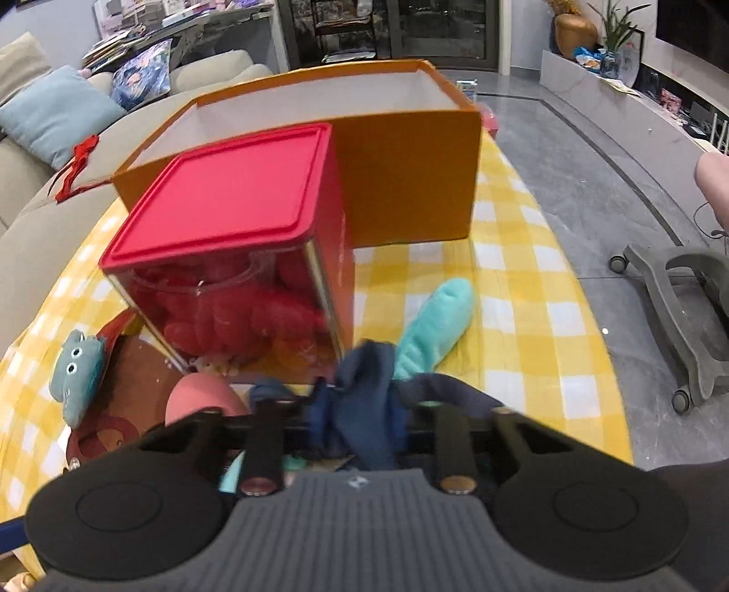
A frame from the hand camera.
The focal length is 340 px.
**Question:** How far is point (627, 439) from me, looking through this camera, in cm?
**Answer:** I'd say 15.5cm.

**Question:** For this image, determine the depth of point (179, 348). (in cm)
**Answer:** Close to 19.4cm.

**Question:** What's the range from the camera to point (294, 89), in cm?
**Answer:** The camera is 34.9cm from point (294, 89).

